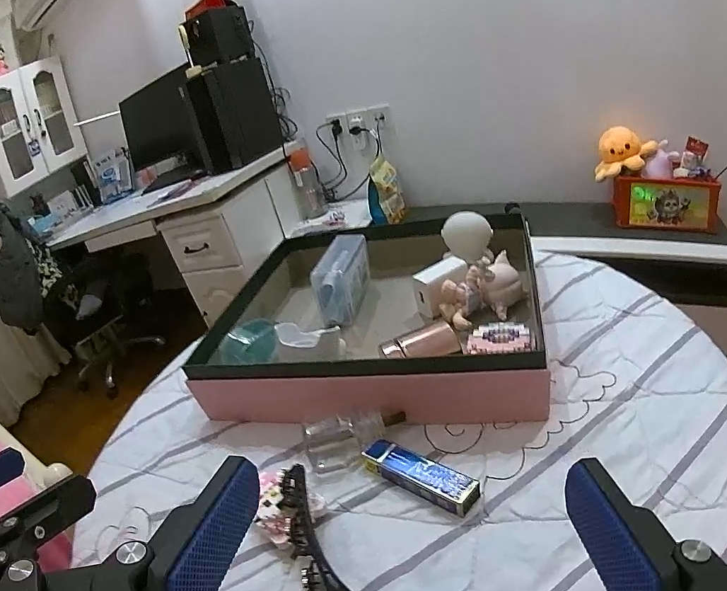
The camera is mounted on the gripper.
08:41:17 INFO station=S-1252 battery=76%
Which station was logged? S-1252
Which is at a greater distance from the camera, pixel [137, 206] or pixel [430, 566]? Pixel [137, 206]
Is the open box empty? No, it holds several items.
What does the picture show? A robot gripper's view of a round surface with a striped white cover, holding an open box of odds and ends, with a computer desk and an orange octopus toy behind.
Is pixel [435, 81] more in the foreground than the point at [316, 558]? No
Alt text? An open pink box of small items sits on a white quilted cloth in a room with a desk.
